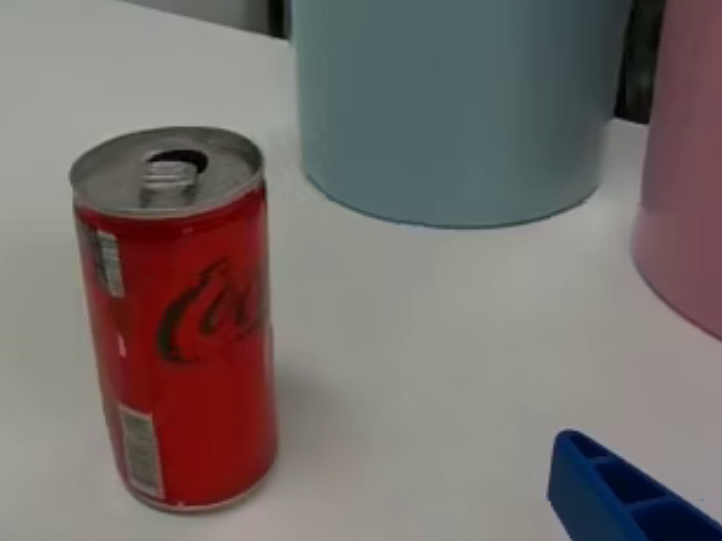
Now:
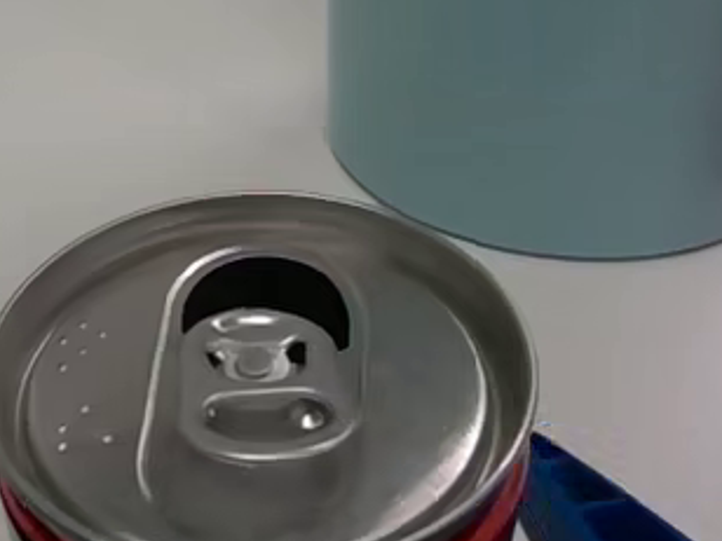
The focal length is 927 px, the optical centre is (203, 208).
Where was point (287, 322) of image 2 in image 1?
[183, 163]
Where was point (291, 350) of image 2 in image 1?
[182, 172]
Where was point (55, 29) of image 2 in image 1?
[119, 86]
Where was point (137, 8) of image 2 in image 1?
[179, 73]
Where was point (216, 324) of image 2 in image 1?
[155, 164]
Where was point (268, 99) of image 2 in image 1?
[261, 133]
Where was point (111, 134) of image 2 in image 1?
hidden
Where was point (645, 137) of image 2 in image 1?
[470, 144]
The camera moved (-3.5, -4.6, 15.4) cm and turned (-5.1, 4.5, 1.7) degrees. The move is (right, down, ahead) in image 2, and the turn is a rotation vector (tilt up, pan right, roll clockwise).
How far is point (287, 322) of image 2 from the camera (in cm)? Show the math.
In image 1: (183, 163)
Lens distortion: small
Corrected for the turn = (183, 163) rotated by (5.1, -4.5, -1.7) degrees = (107, 81)
Parallax in y = 81 - 322 = -241 px
Pixels from centre = 81 - 208 = -127 px
Depth = (focal length * move down - pixels from centre * move ahead) / parallax = (927 * (-4.6) - (-127) * 15.4) / (-241) = (-4264.2 - (-1955.8)) / (-241) = -2308.4 / (-241) = 9.6 cm
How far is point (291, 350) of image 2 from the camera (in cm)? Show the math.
In image 1: (182, 172)
Lens distortion: small
Corrected for the turn = (182, 172) rotated by (5.1, -4.5, -1.7) degrees = (106, 90)
Parallax in y = 90 - 350 = -260 px
Pixels from centre = 90 - 208 = -118 px
Depth = (focal length * move down - pixels from centre * move ahead) / parallax = (927 * (-4.6) - (-118) * 15.4) / (-260) = (-4264.2 - (-1817.2)) / (-260) = -2447 / (-260) = 9.4 cm
